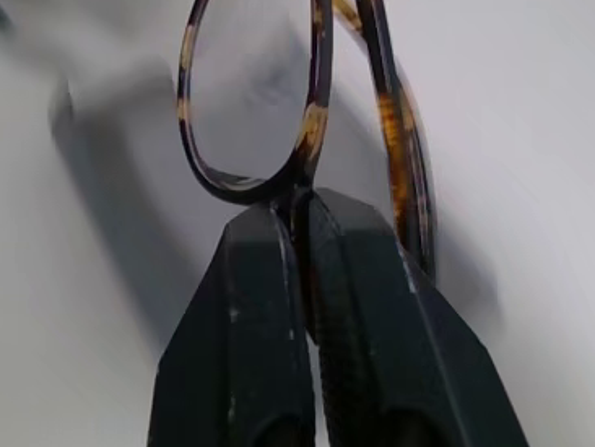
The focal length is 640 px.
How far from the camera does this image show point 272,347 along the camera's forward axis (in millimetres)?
65

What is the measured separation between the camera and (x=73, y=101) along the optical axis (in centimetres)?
28.2

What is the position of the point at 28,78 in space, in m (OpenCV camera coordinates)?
(-0.124, -0.067, 0.281)

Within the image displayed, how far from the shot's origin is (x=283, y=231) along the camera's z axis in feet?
0.269

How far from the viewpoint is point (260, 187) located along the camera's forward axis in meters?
0.108

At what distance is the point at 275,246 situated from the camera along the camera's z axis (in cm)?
7.8

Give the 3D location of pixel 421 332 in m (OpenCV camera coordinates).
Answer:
(0.012, 0.011, 0.067)

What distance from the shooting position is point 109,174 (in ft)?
0.874

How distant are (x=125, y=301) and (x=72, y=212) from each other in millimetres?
46

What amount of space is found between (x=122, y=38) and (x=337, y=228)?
26.2 centimetres

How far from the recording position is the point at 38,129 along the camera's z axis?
269 millimetres

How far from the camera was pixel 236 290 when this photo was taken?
0.071 meters

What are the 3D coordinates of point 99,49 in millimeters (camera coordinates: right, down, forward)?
(-96, -85, 300)

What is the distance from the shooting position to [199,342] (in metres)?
0.067

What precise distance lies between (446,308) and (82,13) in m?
0.292

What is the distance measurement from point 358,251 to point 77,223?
0.199 metres
